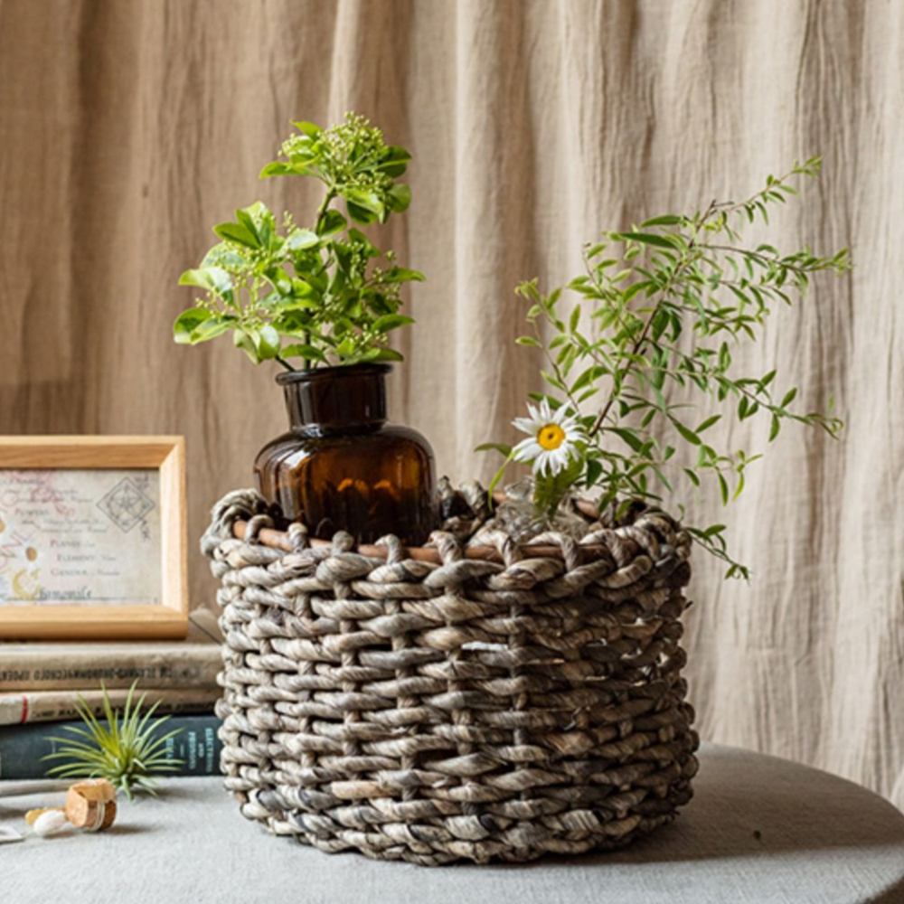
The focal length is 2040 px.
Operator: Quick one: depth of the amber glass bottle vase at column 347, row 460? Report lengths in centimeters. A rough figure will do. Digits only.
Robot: 114
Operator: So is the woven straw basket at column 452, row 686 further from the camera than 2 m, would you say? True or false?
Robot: false
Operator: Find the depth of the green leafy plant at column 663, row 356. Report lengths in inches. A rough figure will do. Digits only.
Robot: 45
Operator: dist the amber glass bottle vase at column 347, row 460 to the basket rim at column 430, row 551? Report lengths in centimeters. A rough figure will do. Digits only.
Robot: 11
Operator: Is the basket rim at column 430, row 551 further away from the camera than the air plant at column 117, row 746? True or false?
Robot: false
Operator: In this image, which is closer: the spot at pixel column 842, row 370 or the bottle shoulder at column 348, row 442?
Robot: bottle shoulder at column 348, row 442
